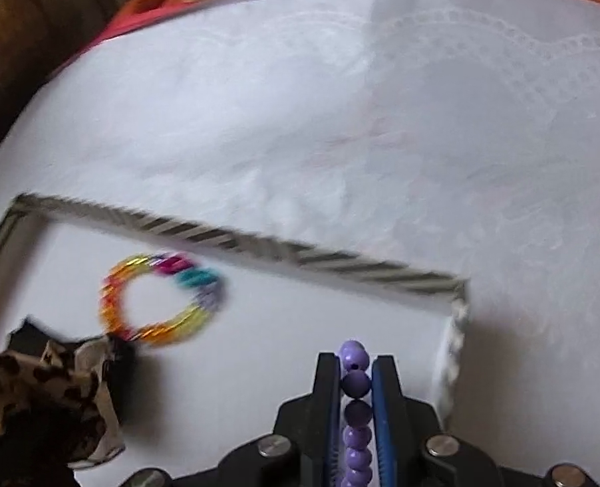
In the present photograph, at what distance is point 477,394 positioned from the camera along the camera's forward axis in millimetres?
162

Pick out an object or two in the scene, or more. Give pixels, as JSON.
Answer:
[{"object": "white lace cloth", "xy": [500, 153]}]

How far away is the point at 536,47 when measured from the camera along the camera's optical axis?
0.200 m

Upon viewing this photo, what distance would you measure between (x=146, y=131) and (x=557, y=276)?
29.5 cm

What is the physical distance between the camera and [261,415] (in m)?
0.179

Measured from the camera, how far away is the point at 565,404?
0.482ft

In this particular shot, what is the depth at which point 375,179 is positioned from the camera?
227mm

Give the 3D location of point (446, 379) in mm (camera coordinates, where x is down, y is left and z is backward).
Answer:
(53, -57, -146)

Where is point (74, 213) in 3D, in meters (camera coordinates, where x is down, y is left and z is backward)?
(-0.023, 0.164, -0.262)

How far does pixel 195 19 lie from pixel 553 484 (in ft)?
1.193

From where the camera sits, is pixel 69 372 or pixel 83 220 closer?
pixel 69 372

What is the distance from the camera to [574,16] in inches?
7.52

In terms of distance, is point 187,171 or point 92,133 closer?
point 187,171

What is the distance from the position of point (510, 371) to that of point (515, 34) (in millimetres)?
200

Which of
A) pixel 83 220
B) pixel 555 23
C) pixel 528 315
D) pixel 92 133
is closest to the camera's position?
pixel 528 315

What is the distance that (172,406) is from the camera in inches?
7.52

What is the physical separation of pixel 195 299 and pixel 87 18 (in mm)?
606

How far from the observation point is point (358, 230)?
22.3 cm
